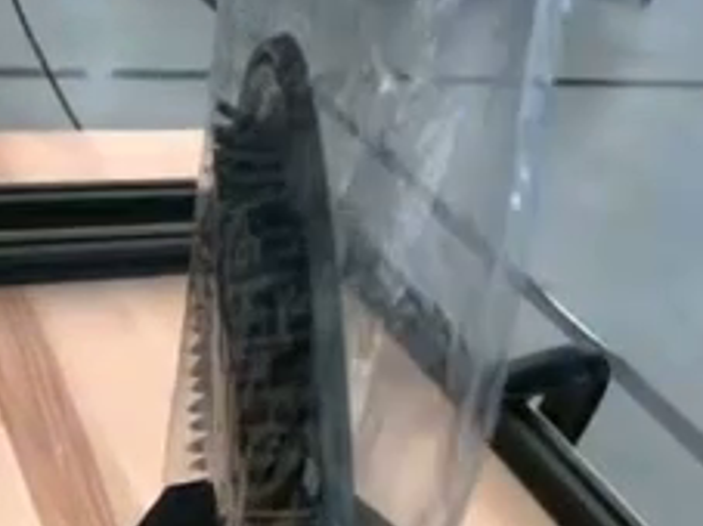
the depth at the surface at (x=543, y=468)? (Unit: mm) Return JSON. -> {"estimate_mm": 483}
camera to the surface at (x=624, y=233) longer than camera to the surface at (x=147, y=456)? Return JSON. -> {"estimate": true}
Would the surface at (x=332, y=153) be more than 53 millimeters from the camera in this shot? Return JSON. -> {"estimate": true}
